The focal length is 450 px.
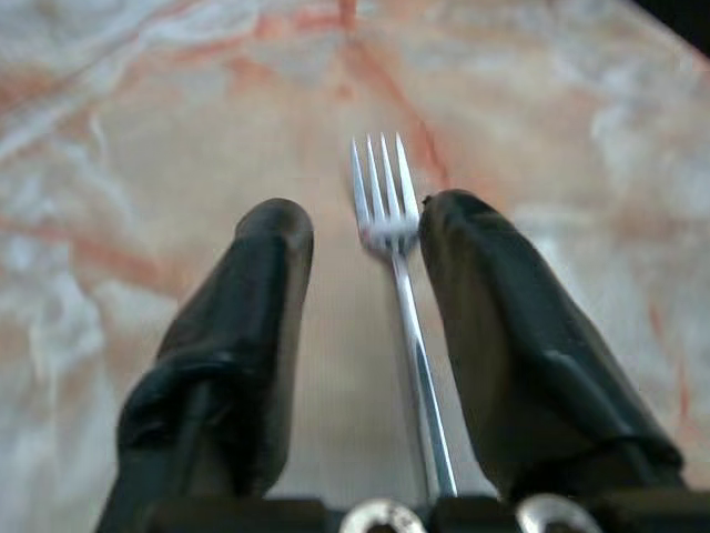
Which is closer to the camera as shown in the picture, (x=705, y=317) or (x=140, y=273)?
(x=705, y=317)

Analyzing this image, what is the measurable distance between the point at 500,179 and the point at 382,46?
0.153m

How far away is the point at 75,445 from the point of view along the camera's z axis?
13.9cm

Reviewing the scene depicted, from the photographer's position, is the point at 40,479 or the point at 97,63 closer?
the point at 40,479

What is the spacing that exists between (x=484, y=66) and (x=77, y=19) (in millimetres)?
371

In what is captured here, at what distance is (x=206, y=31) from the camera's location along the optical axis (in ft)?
1.145

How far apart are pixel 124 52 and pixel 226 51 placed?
3.42 inches

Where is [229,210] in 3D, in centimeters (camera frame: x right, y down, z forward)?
(-5.5, -2.3, 20.0)

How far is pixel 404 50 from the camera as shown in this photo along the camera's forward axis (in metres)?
0.287

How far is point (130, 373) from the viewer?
0.504 ft

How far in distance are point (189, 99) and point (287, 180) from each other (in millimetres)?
117

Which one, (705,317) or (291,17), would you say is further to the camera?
(291,17)

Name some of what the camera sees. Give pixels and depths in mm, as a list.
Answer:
- silver metal fork (407, 305): 154 mm

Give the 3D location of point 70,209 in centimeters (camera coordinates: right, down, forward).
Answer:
(-13.7, -2.6, 21.7)

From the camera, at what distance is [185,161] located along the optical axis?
23.1 centimetres

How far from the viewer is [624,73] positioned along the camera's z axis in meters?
0.241

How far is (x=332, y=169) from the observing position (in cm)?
21.0

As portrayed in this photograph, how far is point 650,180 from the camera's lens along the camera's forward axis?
0.184m
